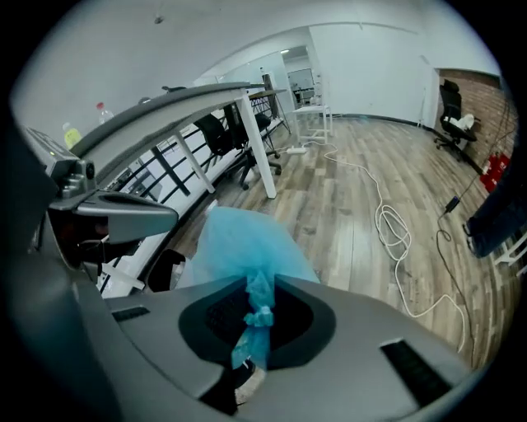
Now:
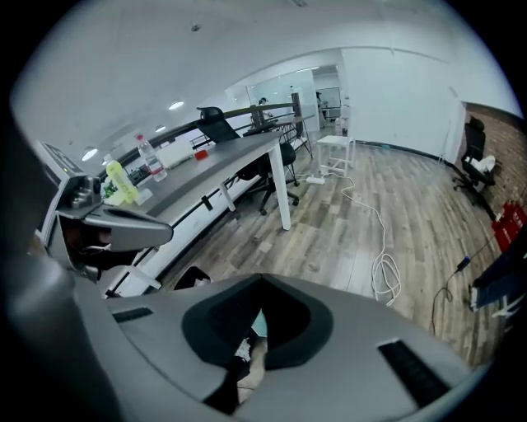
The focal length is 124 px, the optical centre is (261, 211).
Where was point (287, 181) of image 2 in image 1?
[267, 153]
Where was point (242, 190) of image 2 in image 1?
[220, 171]
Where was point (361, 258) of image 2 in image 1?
[360, 212]
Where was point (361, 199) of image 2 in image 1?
[347, 159]
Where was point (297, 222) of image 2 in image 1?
[283, 189]
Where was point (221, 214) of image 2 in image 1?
[199, 198]
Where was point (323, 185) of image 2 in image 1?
[304, 153]
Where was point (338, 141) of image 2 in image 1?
[313, 109]
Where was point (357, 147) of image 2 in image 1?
[335, 120]
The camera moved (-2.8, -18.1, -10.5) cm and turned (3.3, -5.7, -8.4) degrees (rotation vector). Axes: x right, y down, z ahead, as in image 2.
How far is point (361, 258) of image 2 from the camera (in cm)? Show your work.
Match in image 1: (360, 212)
Lens distortion: too large to triangulate
Depth ≈ 67.3 cm
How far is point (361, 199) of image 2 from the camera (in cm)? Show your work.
Match in image 1: (347, 159)
Lens distortion: too large to triangulate
Depth ≈ 104.2 cm
